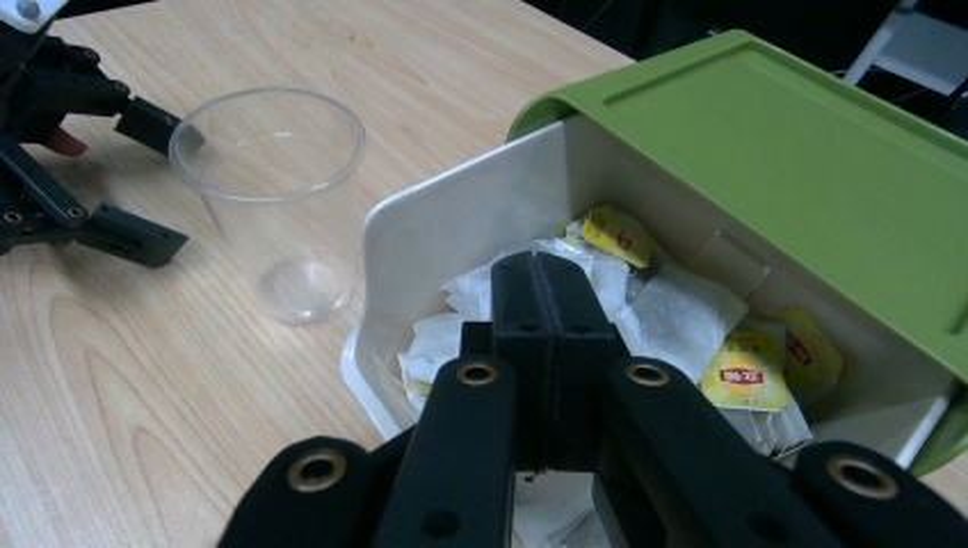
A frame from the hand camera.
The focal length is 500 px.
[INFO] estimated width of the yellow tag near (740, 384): 2.5 centimetres.
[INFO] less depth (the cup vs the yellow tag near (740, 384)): The yellow tag.
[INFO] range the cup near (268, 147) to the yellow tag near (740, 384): 21.8 centimetres.
